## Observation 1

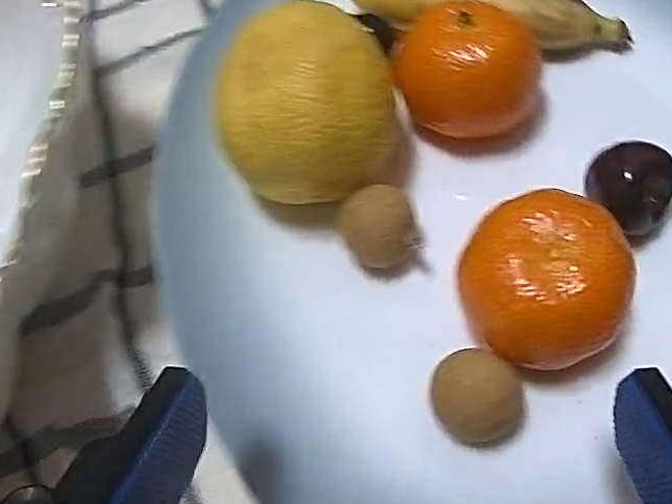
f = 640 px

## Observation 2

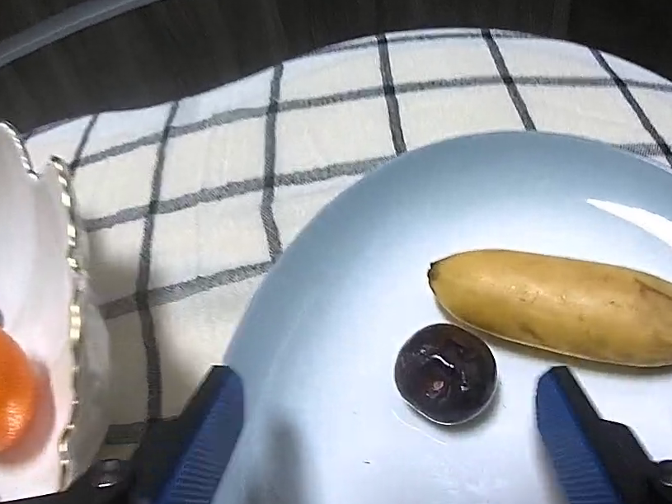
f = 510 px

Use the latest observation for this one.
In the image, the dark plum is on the right.
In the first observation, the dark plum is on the right.
